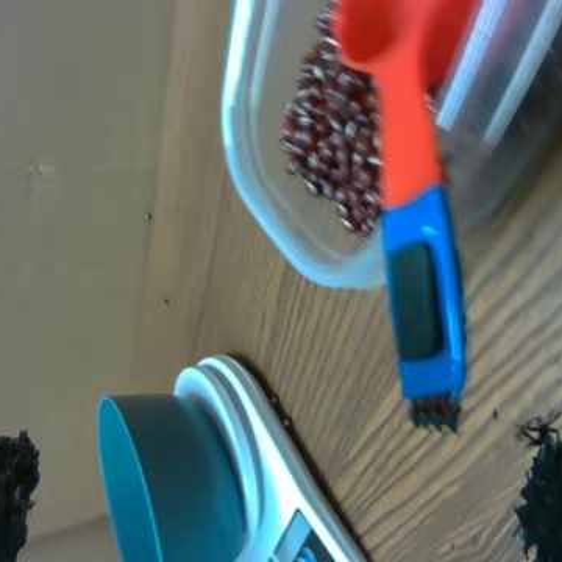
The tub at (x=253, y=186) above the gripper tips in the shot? yes
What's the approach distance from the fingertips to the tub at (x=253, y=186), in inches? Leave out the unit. 5.1
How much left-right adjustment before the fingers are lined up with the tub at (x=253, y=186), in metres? 0.015 to the left
